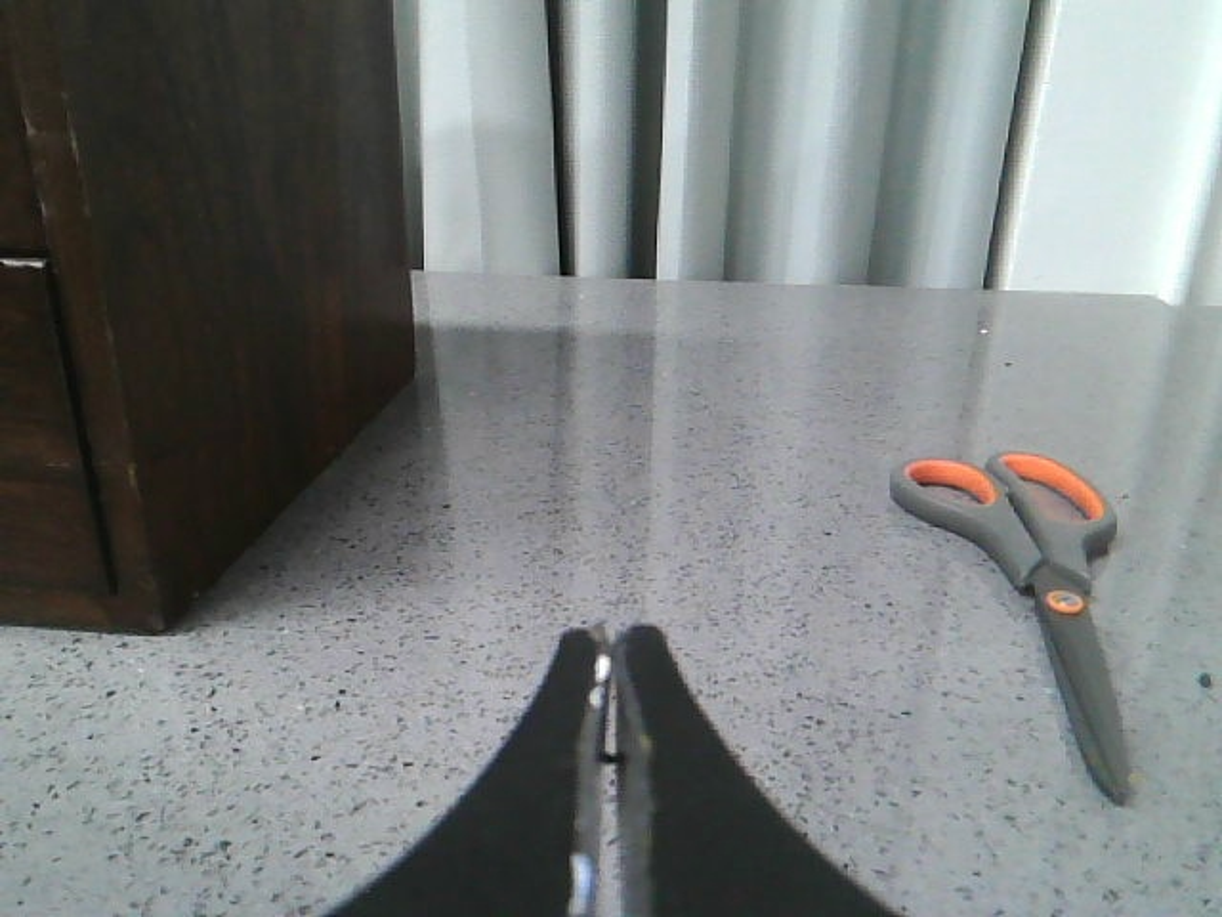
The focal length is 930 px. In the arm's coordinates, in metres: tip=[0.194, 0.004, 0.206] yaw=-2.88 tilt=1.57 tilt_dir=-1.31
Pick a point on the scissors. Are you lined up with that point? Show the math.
Scissors: at (1049, 575)
Where the gripper would land, going straight down: below the picture
Offset right in the picture ≈ 0.142 m
Offset up in the picture ≈ 0.175 m
Picture right, in the arm's axes = (cos(yaw), sin(yaw)) = (cos(-2.88), sin(-2.88)) = (-0.966, -0.259)
Picture up, in the arm's axes = (-sin(yaw), cos(yaw)) = (0.259, -0.966)
Move = offset right × picture right + offset up × picture up = 0.142 × (-0.966, -0.259) + 0.175 × (0.259, -0.966) = (-0.092, -0.206) m
New position = tip + move = (0.194, 0.004) + (-0.092, -0.206) = (0.102, -0.202) m
Length of the move = √((-0.092)² + (-0.206)²) = 0.226 m
Lined up (within 0.02 m)? 0.226 ≥ 0.02, so no
